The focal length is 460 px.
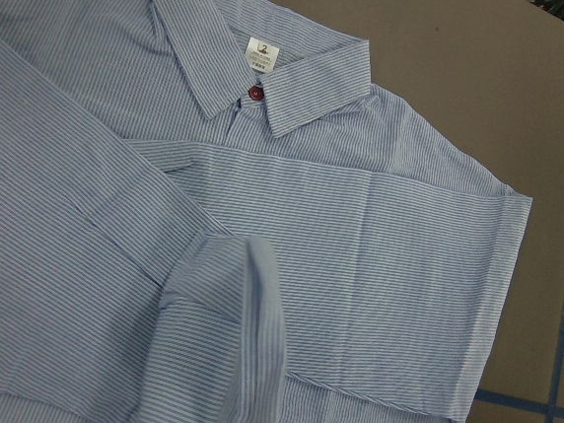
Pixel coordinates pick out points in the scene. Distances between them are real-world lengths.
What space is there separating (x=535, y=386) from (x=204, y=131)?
39.0 centimetres

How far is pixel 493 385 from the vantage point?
42.3 centimetres

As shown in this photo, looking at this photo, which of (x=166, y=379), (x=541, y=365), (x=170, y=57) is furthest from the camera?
(x=541, y=365)

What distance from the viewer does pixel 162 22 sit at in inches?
13.90

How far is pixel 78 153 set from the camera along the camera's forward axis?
32.8 centimetres

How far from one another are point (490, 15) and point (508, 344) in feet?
1.07

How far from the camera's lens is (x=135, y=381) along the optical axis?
0.32 metres

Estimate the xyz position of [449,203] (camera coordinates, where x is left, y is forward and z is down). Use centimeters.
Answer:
(-15.5, 42.6, -0.7)

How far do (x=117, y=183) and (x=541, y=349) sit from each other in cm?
41.8

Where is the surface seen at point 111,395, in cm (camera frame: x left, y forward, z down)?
(11.7, 31.5, 12.7)

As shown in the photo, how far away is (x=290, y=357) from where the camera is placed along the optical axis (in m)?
0.36

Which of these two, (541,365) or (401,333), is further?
(541,365)

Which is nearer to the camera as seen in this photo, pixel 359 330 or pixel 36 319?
pixel 36 319

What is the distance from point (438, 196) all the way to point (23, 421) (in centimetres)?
36.9

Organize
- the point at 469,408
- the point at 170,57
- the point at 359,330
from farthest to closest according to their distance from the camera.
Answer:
the point at 469,408
the point at 359,330
the point at 170,57

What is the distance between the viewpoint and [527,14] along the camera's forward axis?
478mm

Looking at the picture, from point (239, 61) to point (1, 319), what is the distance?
25.3 cm

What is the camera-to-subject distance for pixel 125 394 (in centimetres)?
31.8

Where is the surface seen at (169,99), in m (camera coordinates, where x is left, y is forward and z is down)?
(0.087, 0.353, -0.086)

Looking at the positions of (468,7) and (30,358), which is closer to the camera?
(30,358)

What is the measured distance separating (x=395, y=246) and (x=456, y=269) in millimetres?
67

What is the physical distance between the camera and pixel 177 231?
34.5cm

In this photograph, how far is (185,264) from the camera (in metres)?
0.33
